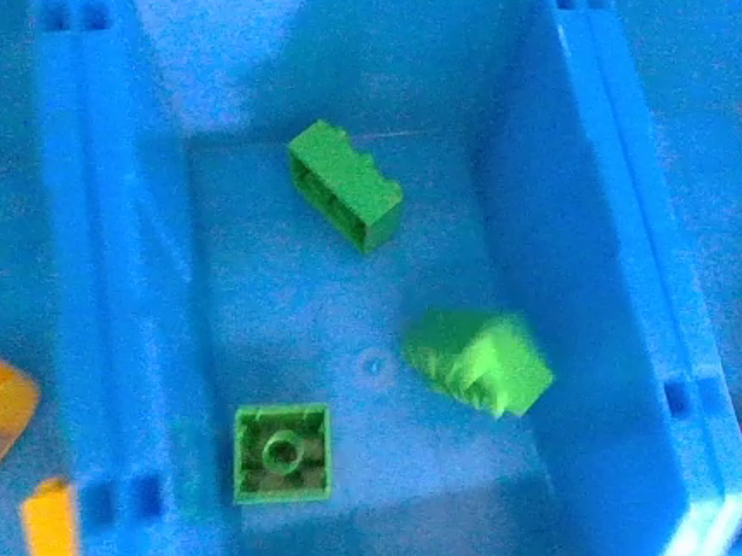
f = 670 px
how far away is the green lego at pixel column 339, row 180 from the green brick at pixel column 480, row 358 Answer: 103 mm
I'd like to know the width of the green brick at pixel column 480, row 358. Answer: 33 mm
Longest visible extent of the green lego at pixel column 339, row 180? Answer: 54 mm
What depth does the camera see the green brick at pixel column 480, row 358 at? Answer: 222 mm
